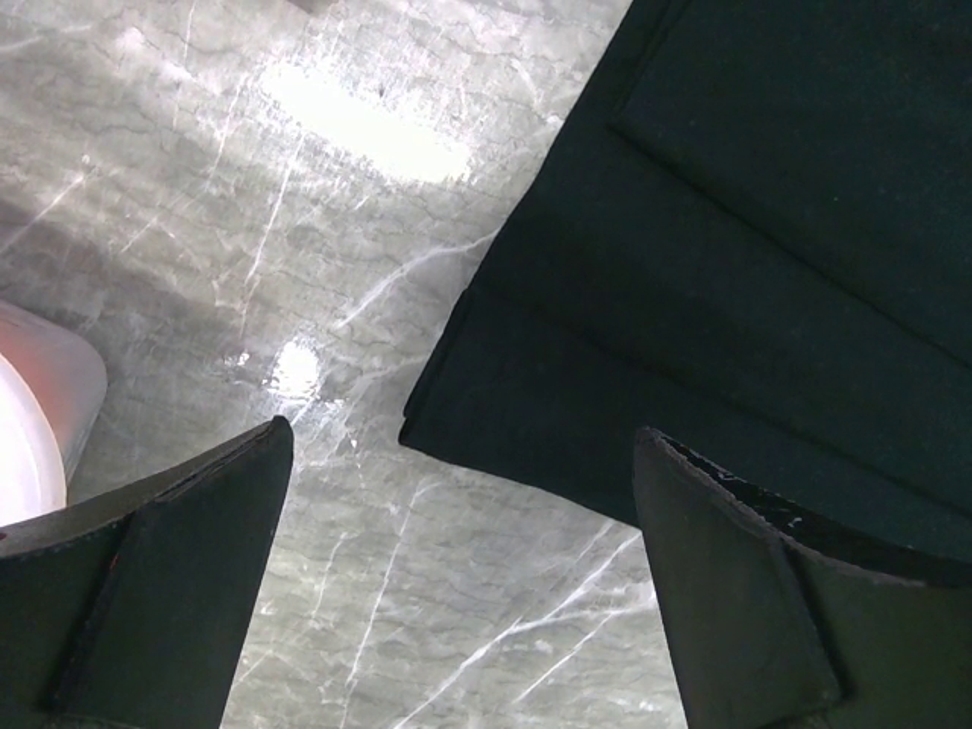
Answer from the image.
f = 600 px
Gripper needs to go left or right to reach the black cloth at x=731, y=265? Right.
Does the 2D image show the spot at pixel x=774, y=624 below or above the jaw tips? Below.
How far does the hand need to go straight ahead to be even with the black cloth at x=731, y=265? 8.6 cm.
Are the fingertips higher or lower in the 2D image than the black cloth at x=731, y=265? Lower.
